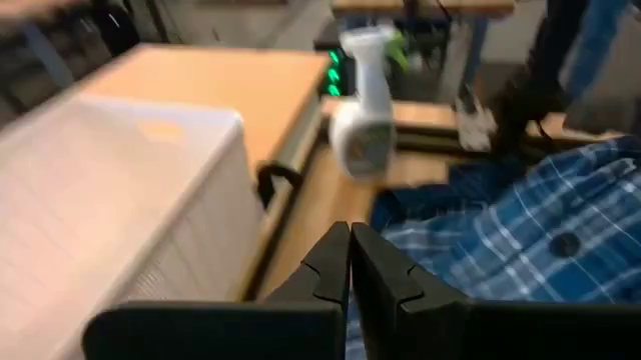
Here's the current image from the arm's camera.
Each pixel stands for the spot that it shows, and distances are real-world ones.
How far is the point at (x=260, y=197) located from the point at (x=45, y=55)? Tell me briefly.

Around 96.3 in, point to point.

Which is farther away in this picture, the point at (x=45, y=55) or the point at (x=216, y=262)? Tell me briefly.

The point at (x=45, y=55), by depth.

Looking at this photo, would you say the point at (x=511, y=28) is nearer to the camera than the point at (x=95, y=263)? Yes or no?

no

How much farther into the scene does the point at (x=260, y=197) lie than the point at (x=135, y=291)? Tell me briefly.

I'd say 14.2 in.

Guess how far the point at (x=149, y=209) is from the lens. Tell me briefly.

The camera is 23.1 in from the point at (x=149, y=209).

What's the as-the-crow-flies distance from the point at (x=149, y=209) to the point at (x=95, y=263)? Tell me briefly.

Around 4.7 in, point to point.

